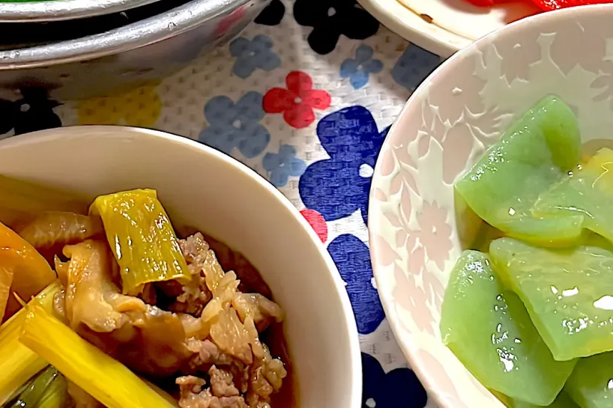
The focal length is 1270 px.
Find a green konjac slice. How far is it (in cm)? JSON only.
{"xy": [498, 335], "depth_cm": 34.3}
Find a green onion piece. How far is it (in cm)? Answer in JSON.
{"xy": [115, 387], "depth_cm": 31.4}
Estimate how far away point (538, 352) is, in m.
0.337
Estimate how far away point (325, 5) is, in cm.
42.1
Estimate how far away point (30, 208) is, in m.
0.340
